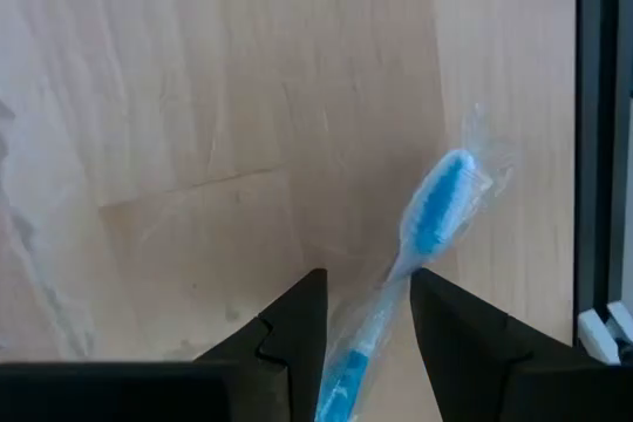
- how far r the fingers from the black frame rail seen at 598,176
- Roughly 8.8 centimeters.
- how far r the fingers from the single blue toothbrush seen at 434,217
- Roughly 2.7 centimeters.
